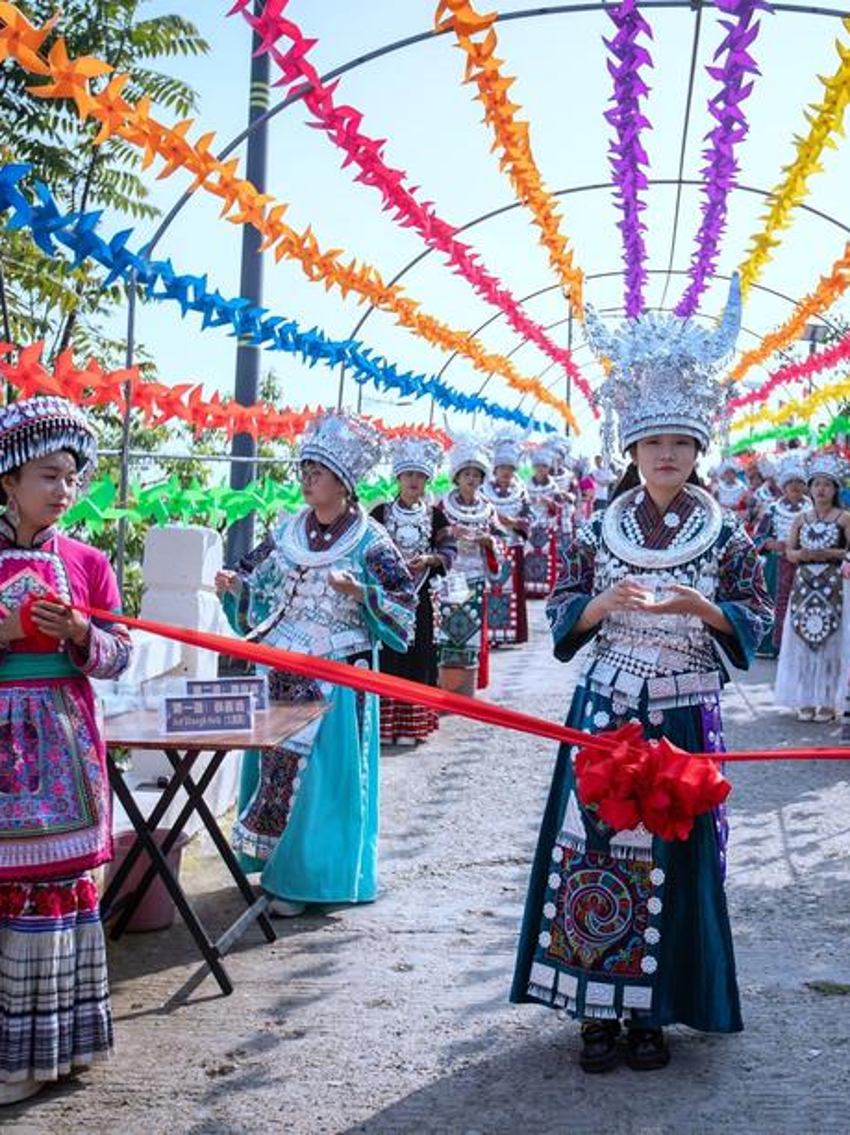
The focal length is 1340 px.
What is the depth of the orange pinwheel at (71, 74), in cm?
440.6
